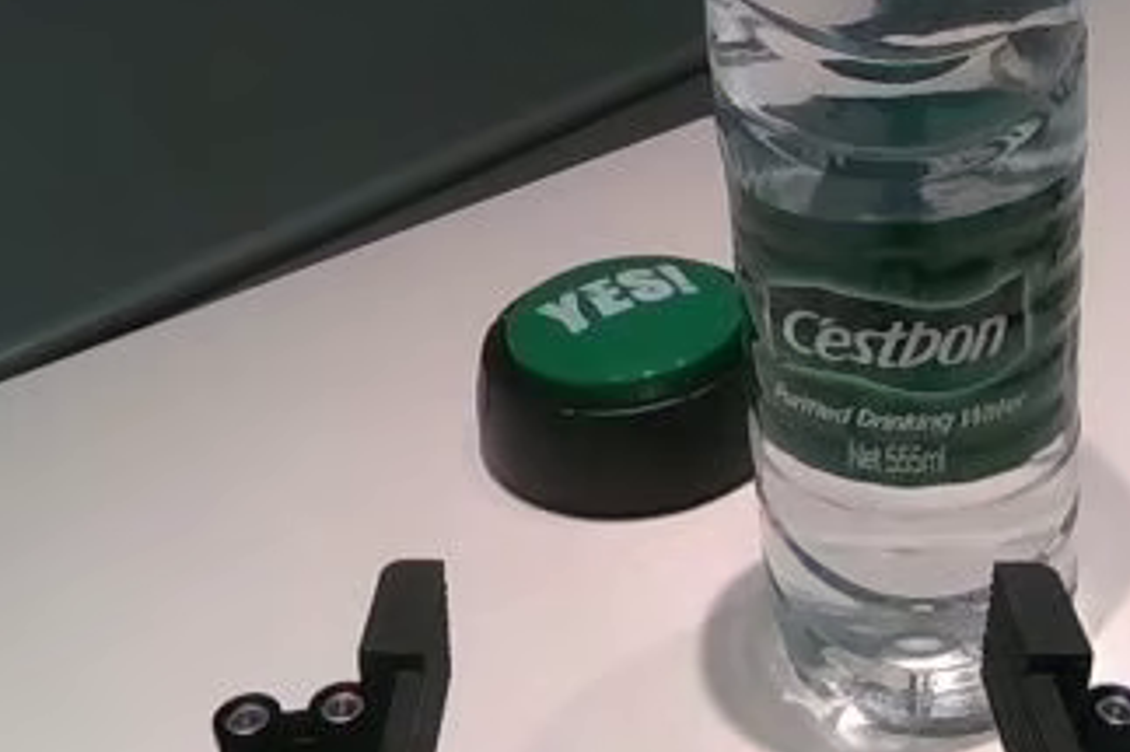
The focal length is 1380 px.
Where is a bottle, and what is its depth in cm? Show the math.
Location: (904, 197)
Endpoints: (715, 106), (1085, 81)
Size in the image = sqrt((1085 - 715)**2 + (106 - 81)**2) = 371 px
Actual size ~ 5.9 cm
Depth = focal length * actual size / size in the image = 1380 * 5.9 / 371 = 21.9 cm
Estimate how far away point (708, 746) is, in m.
0.278
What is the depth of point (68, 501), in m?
0.382
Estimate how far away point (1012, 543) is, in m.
0.248
